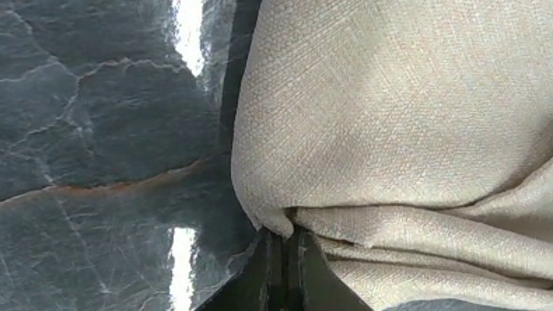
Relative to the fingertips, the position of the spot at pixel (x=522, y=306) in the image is lower.
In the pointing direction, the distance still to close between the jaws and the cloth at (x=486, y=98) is 3.3 cm.
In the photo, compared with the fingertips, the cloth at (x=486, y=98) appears higher.
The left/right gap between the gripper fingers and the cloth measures 5.6 cm right.
